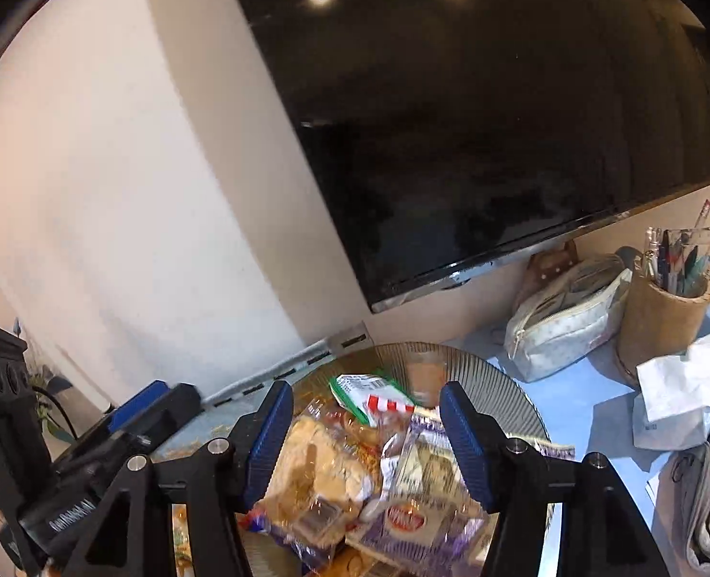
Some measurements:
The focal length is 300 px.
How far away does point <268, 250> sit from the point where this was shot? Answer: 27.1 cm
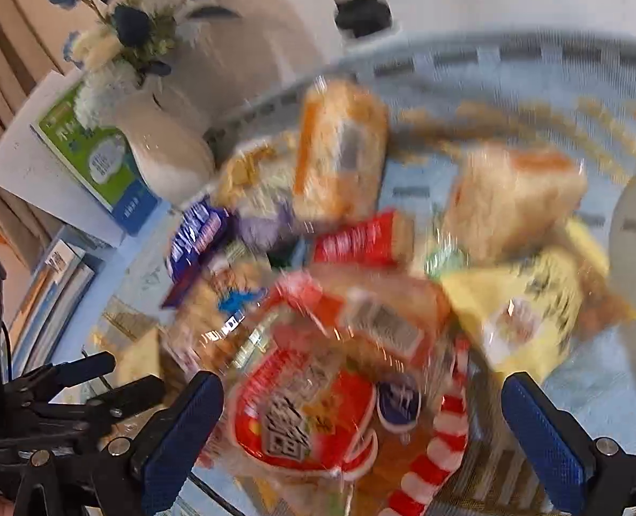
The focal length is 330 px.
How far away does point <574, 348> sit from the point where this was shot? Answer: 11.7 cm
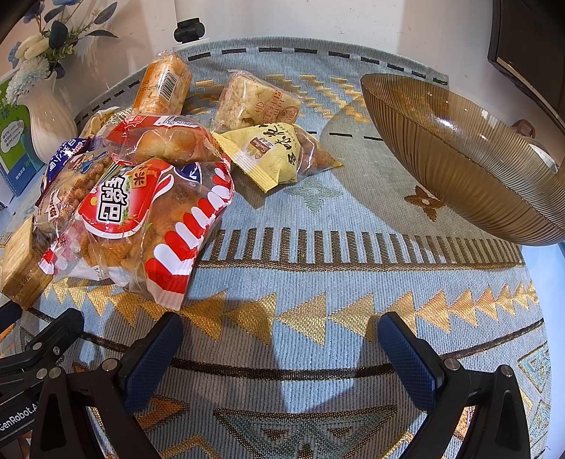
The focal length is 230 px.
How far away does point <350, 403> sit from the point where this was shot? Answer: 7.8 cm
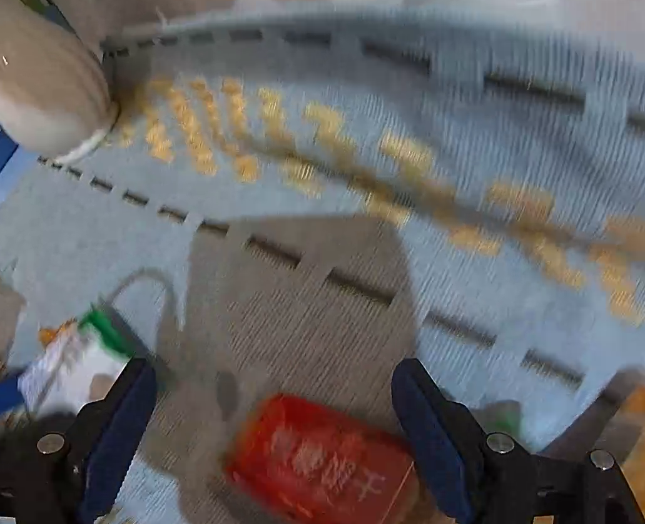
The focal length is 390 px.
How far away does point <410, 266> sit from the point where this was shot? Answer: 13.7 cm
